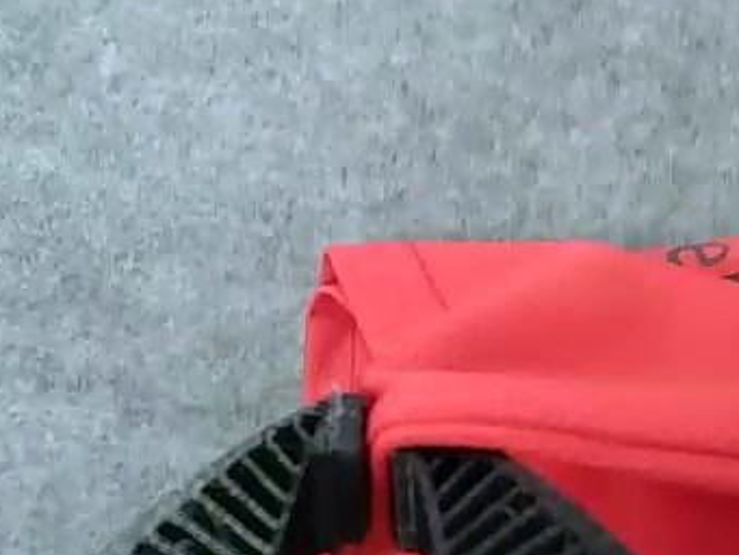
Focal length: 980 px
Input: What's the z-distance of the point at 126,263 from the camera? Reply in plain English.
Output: In camera coordinates, the point at 126,263 has a depth of 23.6 cm.
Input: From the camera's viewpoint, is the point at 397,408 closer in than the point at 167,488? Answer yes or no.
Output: Yes
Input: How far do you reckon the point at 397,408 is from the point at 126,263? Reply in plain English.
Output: The real-world distance between the point at 397,408 and the point at 126,263 is approximately 12.5 cm.
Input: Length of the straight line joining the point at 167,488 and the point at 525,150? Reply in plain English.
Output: The distance from the point at 167,488 to the point at 525,150 is 11.2 cm.
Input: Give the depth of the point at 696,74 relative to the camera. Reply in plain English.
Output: The distance from the camera to the point at 696,74 is 22.8 cm.
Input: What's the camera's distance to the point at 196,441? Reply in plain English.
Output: From where the picture was taken, the point at 196,441 is about 22.4 cm away.
